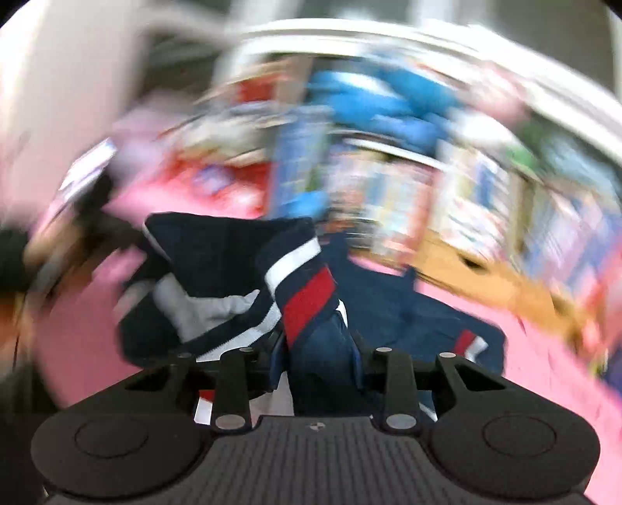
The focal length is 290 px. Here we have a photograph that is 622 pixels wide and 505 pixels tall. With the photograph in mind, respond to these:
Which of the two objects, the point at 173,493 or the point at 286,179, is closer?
the point at 173,493

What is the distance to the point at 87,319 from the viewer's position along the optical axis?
0.814ft

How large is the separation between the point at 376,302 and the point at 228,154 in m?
0.47

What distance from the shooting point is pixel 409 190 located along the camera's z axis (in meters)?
0.60

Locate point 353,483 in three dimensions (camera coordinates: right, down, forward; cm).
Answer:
(0.6, 3.6, 3.9)

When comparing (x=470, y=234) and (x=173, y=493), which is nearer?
(x=173, y=493)

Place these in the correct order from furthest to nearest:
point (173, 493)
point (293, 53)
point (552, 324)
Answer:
point (293, 53) > point (552, 324) > point (173, 493)

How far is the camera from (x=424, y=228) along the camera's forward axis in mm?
599

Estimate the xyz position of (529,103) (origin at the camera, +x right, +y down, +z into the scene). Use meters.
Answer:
(0.488, -0.379, 0.459)

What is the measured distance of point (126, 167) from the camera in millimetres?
599

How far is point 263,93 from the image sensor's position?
2.086 ft

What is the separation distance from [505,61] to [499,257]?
0.52m

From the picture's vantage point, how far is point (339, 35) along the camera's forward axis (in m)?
0.66

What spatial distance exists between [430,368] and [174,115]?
87.9 cm

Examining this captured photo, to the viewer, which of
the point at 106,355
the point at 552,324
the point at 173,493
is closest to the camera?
the point at 173,493

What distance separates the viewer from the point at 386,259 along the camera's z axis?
629 millimetres

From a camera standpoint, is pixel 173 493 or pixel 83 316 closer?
pixel 173 493

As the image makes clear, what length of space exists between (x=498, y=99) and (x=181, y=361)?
2.398 feet

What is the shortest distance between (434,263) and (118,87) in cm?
84.5

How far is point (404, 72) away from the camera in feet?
1.68

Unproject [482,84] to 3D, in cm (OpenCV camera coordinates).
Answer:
(38.6, -42.7, 50.4)

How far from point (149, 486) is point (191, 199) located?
2.463 ft

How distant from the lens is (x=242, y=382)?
0.07 meters
